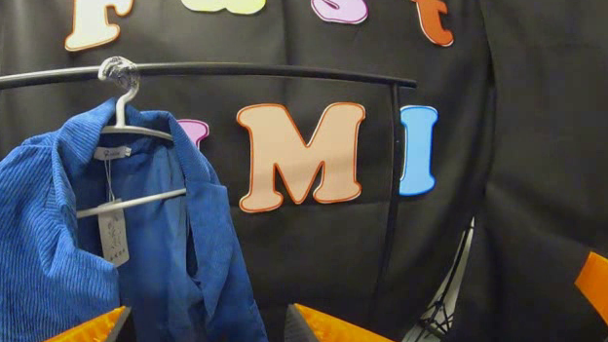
Please determine how far apart the spot at (290, 89) and the spot at (281, 62) are. [centimetres] A rough figure will do. Say it as you would aloud.
eight centimetres

Please compare the spot at (119, 203) and the spot at (294, 95) and say which is nearer to the camera.
the spot at (119, 203)

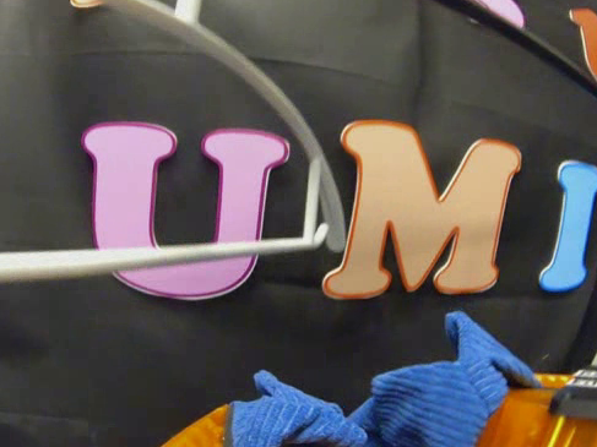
Please determine how far apart the spot at (525, 261) and the spot at (130, 412) are. [centimetres] A rough figure will do. Say it as you would aloud.
sixty-nine centimetres

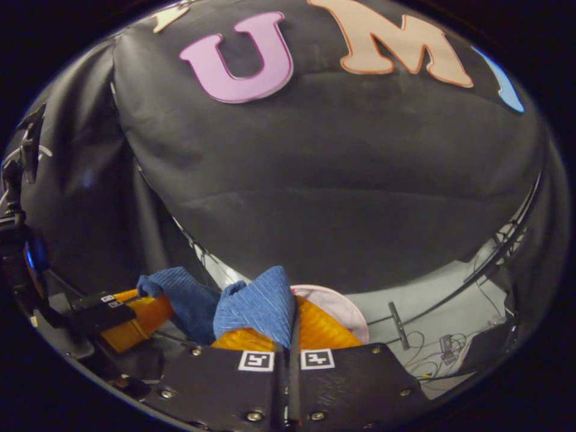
Please determine how far apart the spot at (285, 201) and the spot at (379, 261) are. [centimetres] A rough figure will do. Say it as you would aloud.
forty-two centimetres

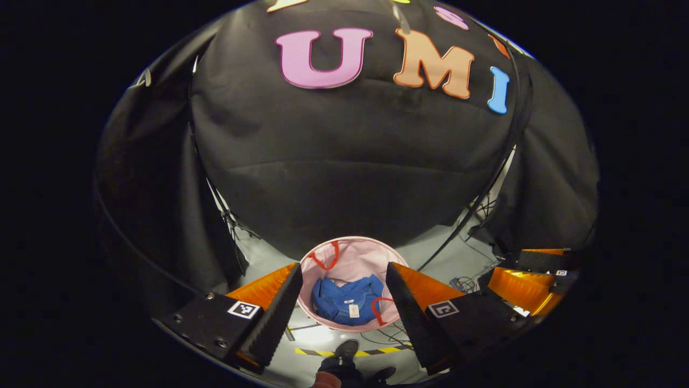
Please determine how far apart the spot at (456, 138) and the spot at (360, 159) are. [centimetres] A rough figure will do. Say it as you would aloud.
thirty-six centimetres

